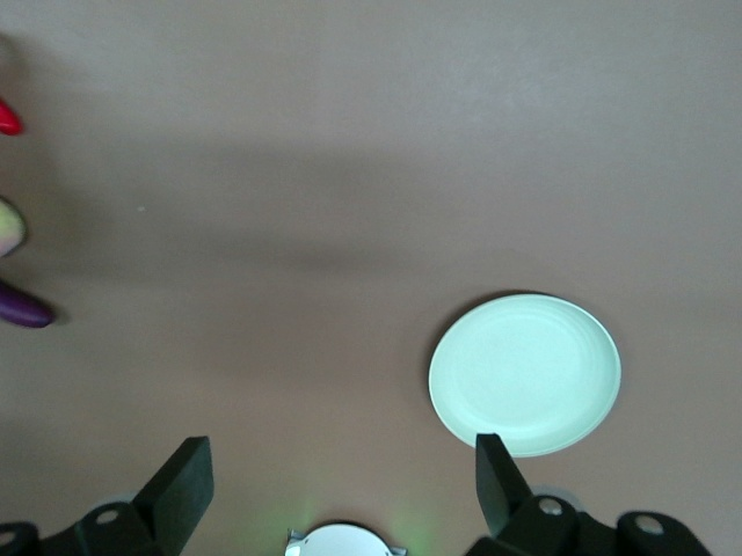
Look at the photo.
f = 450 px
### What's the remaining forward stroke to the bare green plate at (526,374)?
36.8 centimetres

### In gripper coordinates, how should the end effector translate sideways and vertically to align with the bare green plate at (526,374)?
right: 20.0 centimetres; down: 9.9 centimetres

